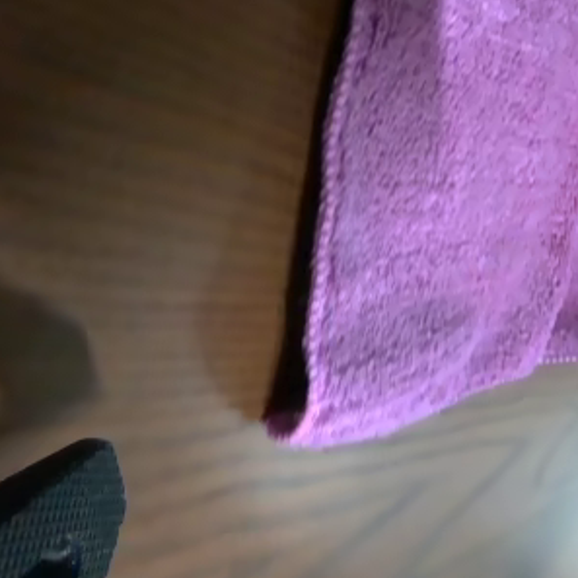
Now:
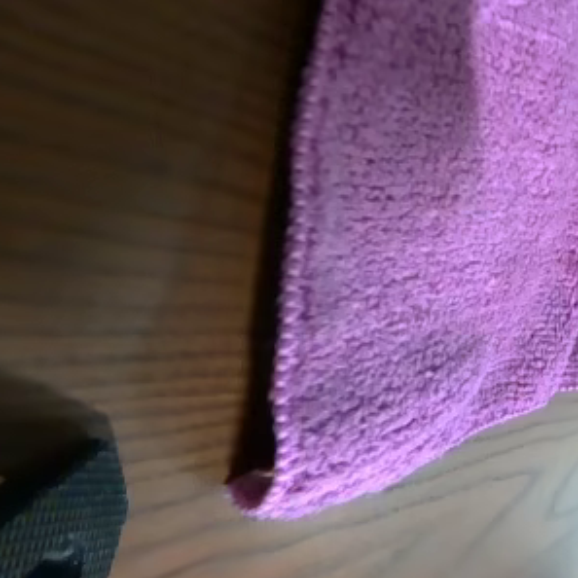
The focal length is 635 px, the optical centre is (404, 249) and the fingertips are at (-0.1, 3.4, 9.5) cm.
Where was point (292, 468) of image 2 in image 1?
[321, 400]
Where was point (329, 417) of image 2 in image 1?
[349, 363]
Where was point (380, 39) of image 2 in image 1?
[393, 53]
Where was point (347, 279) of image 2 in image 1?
[362, 251]
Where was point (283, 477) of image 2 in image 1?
[313, 408]
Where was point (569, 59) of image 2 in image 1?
[550, 66]
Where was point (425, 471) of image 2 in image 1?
[423, 428]
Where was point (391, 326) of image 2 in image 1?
[398, 292]
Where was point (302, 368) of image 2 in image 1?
[328, 320]
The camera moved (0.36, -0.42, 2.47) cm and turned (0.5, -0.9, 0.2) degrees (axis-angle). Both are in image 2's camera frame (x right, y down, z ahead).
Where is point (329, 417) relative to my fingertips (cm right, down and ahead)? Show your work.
Same point in image 1: (349, 363)
Lens distortion: small
Corrected for the turn = (349, 363) rotated by (-0.5, 0.9, -0.2) degrees = (359, 369)
Shift in y = 369 - 417 = -48 px
Pixels from centre = 369 - 249 = 120 px
Depth = (focal length * move down - pixels from centre * move ahead) / shift = (635 * (-0.42) - 120 * 2.47) / (-48) = (-266.7 - 296.4) / (-48) = -563.1 / (-48) = 11.7 cm
Right of the camera = (x - centre x) * depth / focal length = (329 - 404) * 11.7 / 635 = -1.4 cm
Down from the camera = (y - centre y) * depth / focal length = (417 - 249) * 11.7 / 635 = 3.1 cm
From the fingertips = (right, down, depth) - fingertips = (-1.4, 3.1, 11.7) - (-0.1, 3.4, 9.5) = (-1.3, -0.3, 2.2) cm
If I closed now, would that point be between the fingertips? no
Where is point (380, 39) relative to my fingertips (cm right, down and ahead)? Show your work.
Same point in image 1: (393, 53)
Lens distortion: small
Corrected for the turn = (393, 53) rotated by (-0.5, 0.9, -0.2) degrees = (402, 59)
Shift in x = 402 - 380 = 22 px
Pixels from centre = 402 - 404 = -2 px
Depth = (focal length * move right - pixels from centre * move ahead) / shift = (635 * 0.36 - (-2) * 2.47) / 22 = (228.6 - (-4.94)) / 22 = 233.54 / 22 = 10.6 cm
Right of the camera = (x - centre x) * depth / focal length = (380 - 404) * 10.6 / 635 = -0.4 cm
Down from the camera = (y - centre y) * depth / focal length = (39 - 249) * 10.6 / 635 = -3.5 cm
From the fingertips = (right, down, depth) - fingertips = (-0.4, -3.5, 10.6) - (-0.1, 3.4, 9.5) = (-0.3, -6.9, 1.1) cm
If I closed now, would that point be between the fingertips? no
